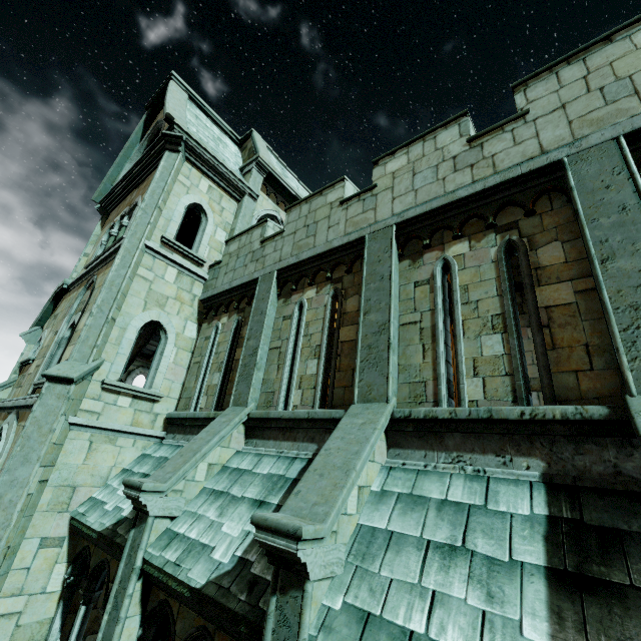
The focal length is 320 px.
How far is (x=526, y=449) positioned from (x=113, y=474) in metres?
8.49

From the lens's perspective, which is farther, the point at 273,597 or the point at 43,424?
the point at 43,424

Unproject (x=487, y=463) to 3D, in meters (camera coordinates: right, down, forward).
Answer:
(1.99, 1.70, 3.82)

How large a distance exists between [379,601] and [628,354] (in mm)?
3439

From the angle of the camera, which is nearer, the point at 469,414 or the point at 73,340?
the point at 469,414

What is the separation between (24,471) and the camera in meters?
6.17

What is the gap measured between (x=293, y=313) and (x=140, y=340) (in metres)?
7.62

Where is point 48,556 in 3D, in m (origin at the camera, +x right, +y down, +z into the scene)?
(-5.47, 4.75, 6.45)

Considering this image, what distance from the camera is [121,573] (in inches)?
190

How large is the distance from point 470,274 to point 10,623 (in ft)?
33.6

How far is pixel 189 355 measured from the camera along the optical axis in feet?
31.4

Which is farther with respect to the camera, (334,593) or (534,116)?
(534,116)

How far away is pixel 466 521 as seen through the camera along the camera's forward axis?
3.27 metres

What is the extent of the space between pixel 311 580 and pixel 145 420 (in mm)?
6971

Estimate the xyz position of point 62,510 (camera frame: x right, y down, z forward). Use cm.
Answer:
(-542, 399, 674)

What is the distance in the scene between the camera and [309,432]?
18.4 feet

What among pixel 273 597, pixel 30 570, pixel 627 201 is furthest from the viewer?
pixel 30 570

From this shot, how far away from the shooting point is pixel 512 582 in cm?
266

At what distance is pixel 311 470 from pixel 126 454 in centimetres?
619

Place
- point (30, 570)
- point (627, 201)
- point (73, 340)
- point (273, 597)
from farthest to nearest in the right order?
point (73, 340)
point (30, 570)
point (627, 201)
point (273, 597)

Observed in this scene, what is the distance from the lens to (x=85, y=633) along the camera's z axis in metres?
6.68

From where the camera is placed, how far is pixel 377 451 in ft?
14.5

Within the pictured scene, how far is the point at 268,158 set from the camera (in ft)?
44.9
